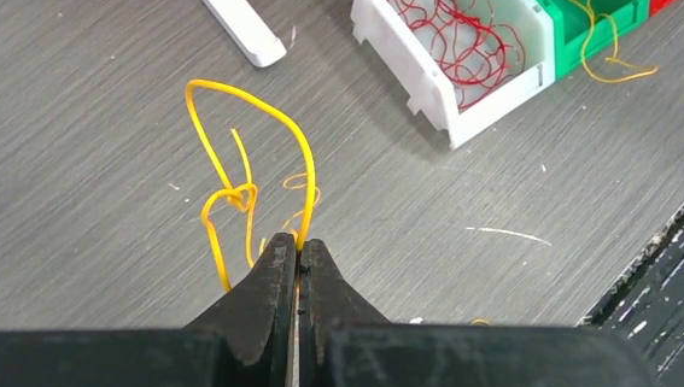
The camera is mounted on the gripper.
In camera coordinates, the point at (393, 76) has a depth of 512 mm.
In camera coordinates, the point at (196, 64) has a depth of 493 mm.
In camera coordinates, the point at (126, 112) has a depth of 474 mm.
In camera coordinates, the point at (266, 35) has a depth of 485 mm.
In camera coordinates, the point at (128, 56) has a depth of 487 mm.
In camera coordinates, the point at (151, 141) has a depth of 470 mm.
